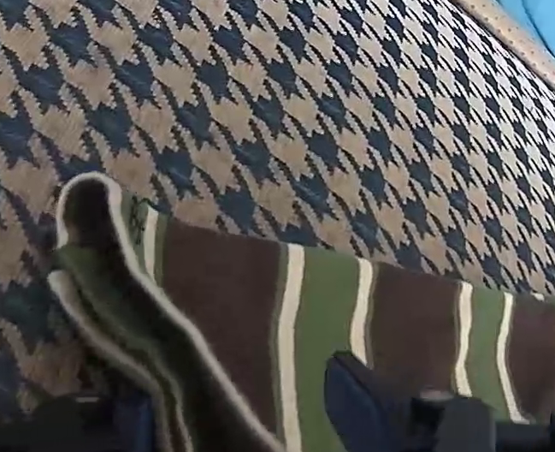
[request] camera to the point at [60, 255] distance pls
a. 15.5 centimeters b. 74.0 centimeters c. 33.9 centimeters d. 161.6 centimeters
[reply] a
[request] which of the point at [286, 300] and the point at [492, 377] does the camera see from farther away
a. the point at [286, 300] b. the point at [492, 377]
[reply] b
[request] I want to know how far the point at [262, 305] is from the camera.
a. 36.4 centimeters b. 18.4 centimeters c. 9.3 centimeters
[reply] b
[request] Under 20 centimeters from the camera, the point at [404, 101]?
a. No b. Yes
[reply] a
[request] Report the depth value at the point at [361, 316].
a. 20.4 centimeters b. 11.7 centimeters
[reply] a
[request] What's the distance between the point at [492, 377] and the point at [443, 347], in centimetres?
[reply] 3.0 centimeters.
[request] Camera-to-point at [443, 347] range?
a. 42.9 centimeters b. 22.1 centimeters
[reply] b
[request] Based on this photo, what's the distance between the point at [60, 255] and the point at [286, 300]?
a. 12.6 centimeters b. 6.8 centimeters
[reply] b
